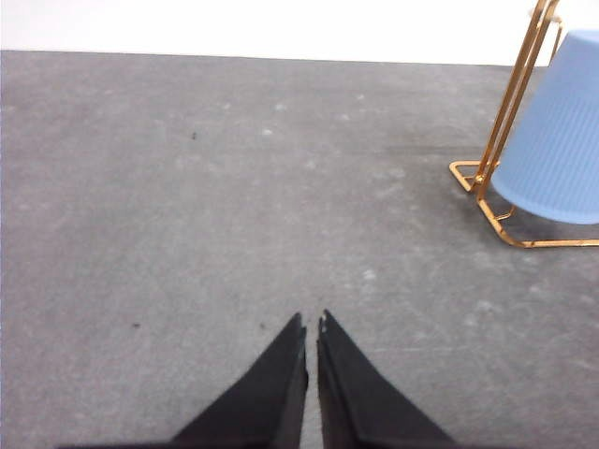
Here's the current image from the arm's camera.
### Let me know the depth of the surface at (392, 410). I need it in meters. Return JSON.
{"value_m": 0.077}

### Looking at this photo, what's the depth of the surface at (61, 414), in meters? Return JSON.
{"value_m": 0.207}

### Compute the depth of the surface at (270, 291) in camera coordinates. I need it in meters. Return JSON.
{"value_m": 0.280}

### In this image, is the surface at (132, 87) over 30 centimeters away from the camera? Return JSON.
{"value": true}

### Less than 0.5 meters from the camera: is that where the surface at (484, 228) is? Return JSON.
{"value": true}

